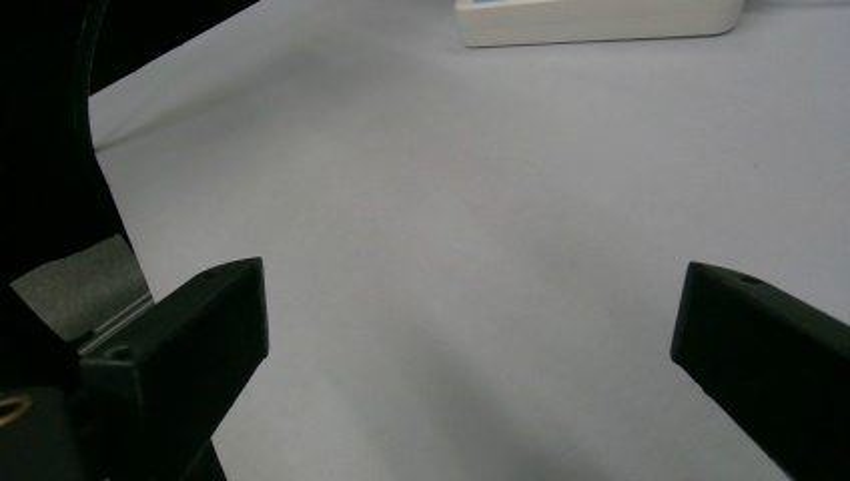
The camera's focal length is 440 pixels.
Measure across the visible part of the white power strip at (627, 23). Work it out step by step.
Physical size ≈ 15.8 cm
Endpoints: (460, 23), (736, 23)
Size in the image = 736 - 460 = 276 px
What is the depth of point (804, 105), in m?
0.19
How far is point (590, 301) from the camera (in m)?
0.16
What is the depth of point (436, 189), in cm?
22.7
